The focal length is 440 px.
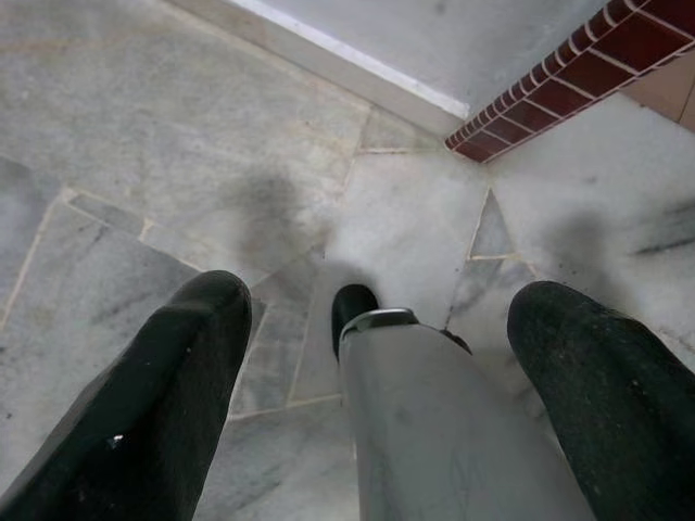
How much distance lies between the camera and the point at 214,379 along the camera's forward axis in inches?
3.04

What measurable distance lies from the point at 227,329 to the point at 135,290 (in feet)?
2.019

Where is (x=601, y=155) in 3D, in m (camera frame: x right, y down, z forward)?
(0.392, -0.168, 0.699)

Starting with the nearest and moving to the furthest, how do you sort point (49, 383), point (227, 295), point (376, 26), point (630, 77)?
point (227, 295), point (630, 77), point (376, 26), point (49, 383)

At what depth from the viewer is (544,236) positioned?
68.8cm

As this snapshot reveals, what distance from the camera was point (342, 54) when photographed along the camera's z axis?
0.557m

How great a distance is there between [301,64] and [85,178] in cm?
34.6

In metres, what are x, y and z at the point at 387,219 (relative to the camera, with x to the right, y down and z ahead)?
(0.051, -0.062, 0.663)

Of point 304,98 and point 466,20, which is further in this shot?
point 304,98

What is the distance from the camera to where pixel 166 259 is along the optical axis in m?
0.632

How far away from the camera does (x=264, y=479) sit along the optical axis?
634 millimetres

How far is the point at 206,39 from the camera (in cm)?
63.1

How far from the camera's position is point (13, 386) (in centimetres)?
61.2

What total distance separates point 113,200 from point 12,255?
15.4 centimetres

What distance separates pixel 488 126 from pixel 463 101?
0.144 ft

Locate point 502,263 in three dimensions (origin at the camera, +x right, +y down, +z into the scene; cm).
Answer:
(22.9, 0.2, 68.1)

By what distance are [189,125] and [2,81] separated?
251mm

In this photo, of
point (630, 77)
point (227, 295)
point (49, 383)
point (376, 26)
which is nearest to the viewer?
point (227, 295)

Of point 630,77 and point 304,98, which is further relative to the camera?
point 304,98

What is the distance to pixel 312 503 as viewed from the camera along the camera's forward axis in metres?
0.640

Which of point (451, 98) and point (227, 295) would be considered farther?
point (451, 98)

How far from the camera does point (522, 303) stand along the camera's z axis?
9.9 cm
